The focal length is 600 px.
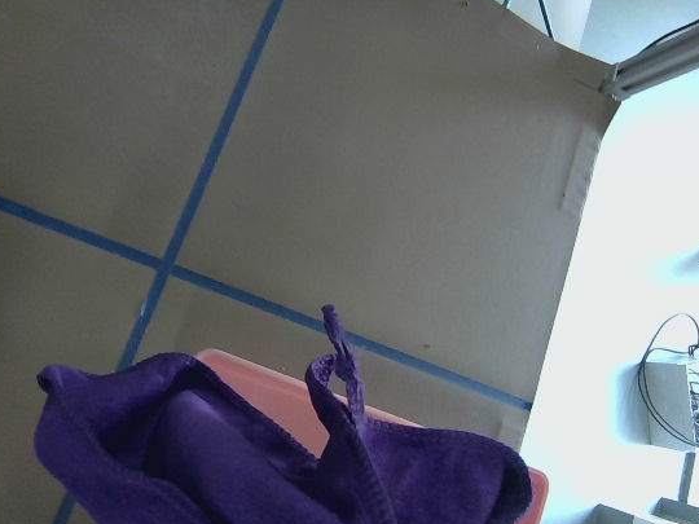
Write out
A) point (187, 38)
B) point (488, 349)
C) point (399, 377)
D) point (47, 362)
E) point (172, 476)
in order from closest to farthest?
point (172, 476), point (47, 362), point (187, 38), point (399, 377), point (488, 349)

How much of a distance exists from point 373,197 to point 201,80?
18.8 cm

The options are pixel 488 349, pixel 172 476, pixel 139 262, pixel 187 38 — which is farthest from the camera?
pixel 488 349

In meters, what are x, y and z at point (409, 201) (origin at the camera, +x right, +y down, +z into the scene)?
(0.059, -0.060, 0.595)

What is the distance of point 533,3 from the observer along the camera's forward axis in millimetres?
710

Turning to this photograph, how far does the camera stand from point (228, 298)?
514mm

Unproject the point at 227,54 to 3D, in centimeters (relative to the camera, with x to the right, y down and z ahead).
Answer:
(-10.9, -18.4, 53.4)

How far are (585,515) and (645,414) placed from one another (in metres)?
0.37

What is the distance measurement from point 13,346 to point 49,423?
245 mm

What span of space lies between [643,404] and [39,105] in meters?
1.90

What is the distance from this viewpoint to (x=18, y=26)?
0.47 m

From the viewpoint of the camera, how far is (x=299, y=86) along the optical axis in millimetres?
559

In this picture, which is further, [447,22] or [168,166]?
[447,22]

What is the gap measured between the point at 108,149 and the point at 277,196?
146mm

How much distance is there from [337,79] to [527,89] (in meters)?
0.23

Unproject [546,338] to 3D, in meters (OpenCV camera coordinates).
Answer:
(0.213, 0.082, 0.648)

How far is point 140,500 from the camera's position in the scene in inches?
8.67

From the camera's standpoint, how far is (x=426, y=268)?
596 millimetres

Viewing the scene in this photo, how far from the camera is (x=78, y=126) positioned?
1.569 ft

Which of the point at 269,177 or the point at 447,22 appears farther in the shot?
the point at 447,22

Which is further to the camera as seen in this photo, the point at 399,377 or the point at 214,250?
the point at 399,377

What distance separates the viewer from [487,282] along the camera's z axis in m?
0.62

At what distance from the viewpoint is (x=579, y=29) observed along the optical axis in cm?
78.2
